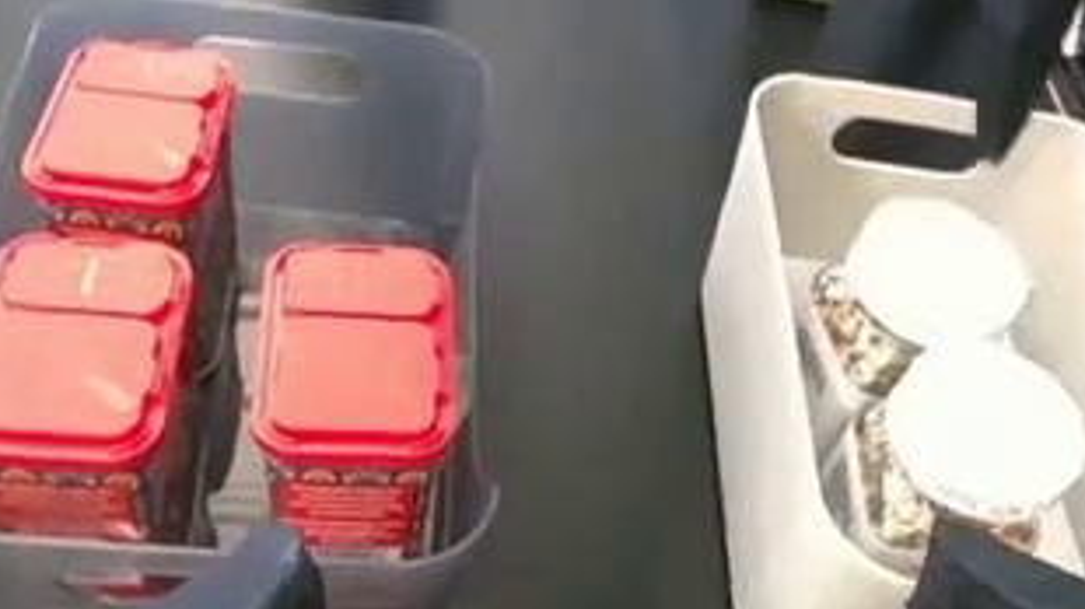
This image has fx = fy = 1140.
### What width must the gripper clear to close on the white cap at pixel [978, 414]?
roughly 4.5 centimeters

### What's the depth to the white-capped spice jar at pixel [925, 288]?
roughly 30.0 centimeters

### I want to know how far the white cap at pixel [978, 414] is from the camera.
roughly 27.2 centimeters

